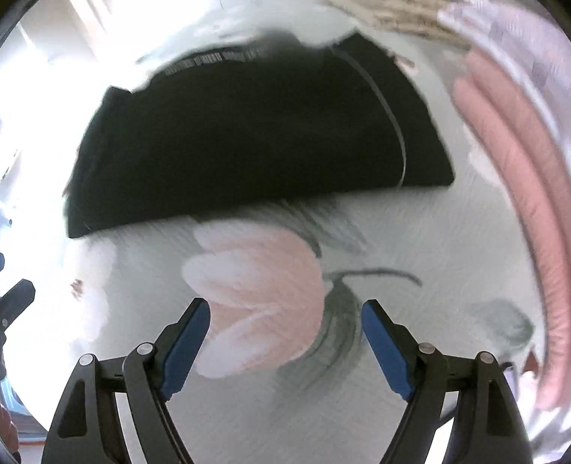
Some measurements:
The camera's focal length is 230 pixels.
**Question:** Based on this photo, what's the distance between the black garment at <250, 140> and the spot at <446, 291>? Tell me briefly.
**Answer:** About 246 mm, straight-line.

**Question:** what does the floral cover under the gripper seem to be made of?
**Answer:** It seems to be a soft printed fabric.

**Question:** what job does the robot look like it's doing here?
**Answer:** It looks like it's folding or handling a piece of clothing on a bed.

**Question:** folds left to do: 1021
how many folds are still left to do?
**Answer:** 1021 folds

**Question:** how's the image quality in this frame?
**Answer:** The picture is a bit soft, and it's washed out and bright toward the upper left.

**Question:** Is the camera more than 100 mm away from the black garment at <250, 140>?
**Answer:** Yes

**Question:** closer to camera: the spot at <419, 226> or the spot at <446, 291>? Tell me briefly.
**Answer:** Should be the spot at <446, 291>.

